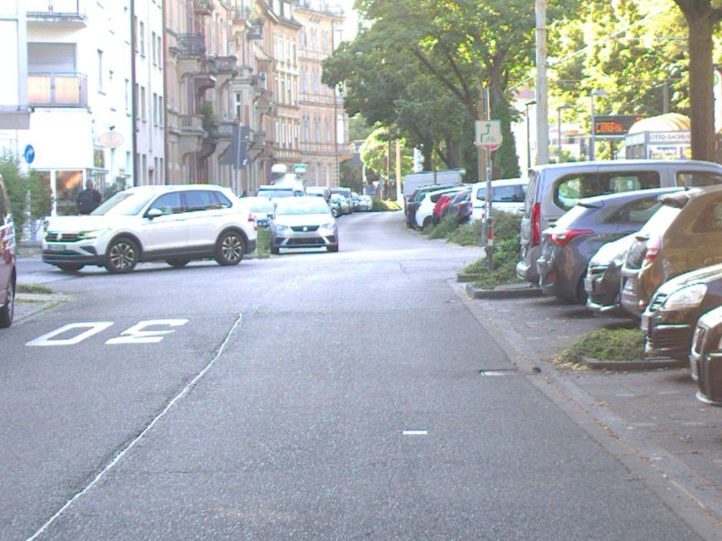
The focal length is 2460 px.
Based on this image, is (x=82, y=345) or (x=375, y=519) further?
(x=82, y=345)

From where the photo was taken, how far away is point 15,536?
35.9 feet

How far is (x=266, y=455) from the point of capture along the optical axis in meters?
14.6

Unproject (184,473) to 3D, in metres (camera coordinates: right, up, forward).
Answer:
(-0.97, -1.11, 13.61)

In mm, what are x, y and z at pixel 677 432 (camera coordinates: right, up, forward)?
(2024, -1026, 15774)

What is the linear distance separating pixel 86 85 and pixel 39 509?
68.4 meters

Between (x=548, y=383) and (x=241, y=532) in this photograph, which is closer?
(x=241, y=532)

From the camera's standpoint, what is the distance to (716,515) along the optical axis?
37.7 feet

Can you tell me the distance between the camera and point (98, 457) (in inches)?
574

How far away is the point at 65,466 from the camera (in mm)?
14139

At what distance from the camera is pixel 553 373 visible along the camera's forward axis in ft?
71.5

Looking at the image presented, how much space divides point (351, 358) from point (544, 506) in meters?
11.7

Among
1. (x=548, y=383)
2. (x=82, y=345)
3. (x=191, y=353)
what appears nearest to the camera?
(x=548, y=383)

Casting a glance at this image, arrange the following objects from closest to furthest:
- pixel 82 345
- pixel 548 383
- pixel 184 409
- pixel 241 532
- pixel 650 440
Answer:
1. pixel 241 532
2. pixel 650 440
3. pixel 184 409
4. pixel 548 383
5. pixel 82 345

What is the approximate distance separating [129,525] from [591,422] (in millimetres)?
6083

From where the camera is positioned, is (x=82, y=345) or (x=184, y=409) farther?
(x=82, y=345)

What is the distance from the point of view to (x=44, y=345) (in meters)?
26.4

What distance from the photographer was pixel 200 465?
46.0ft

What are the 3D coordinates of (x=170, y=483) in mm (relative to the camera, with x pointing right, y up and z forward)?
(-1011, -1121, 13111)

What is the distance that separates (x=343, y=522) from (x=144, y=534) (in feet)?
3.06

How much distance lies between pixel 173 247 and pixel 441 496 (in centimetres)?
3487

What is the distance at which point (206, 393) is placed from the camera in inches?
776

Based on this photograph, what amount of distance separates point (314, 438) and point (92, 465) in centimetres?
189
